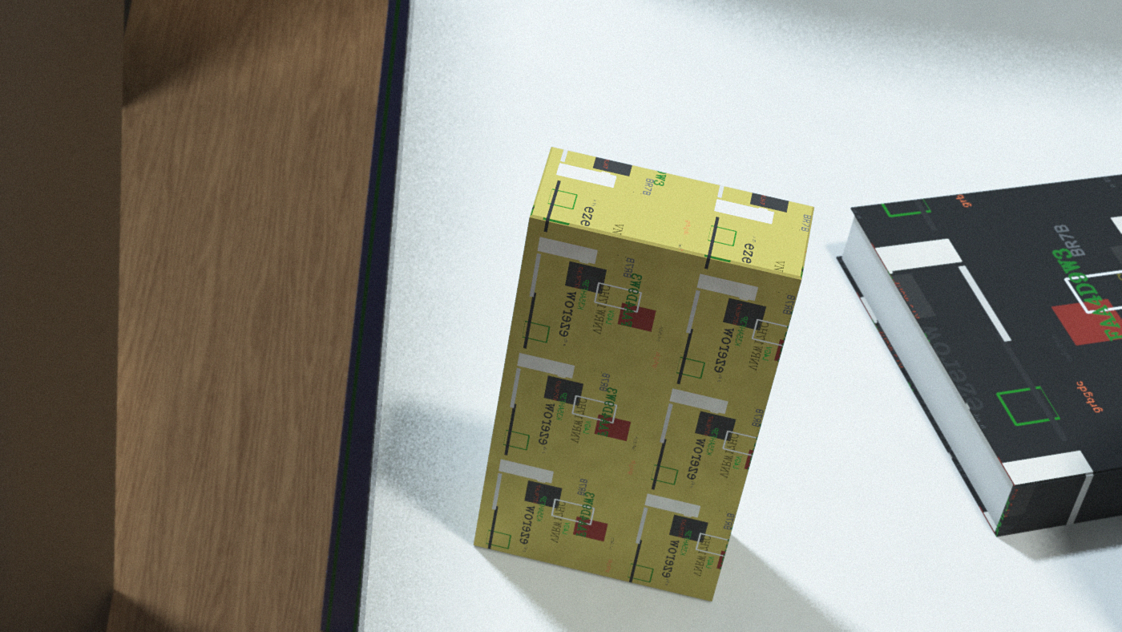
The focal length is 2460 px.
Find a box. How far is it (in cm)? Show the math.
Pixel: (638, 370)
Opposite edges: (507, 345), (766, 404)
Size in pixels = sqrt((766 - 507)**2 + (404 - 345)**2) = 266 px
Actual size ~ 9.5 cm
Depth = focal length * actual size / size in pixels = 2460 * 9.5 / 266 = 87.9 cm
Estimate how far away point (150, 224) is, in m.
1.947
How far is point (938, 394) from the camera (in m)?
1.035
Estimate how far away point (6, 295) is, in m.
0.987
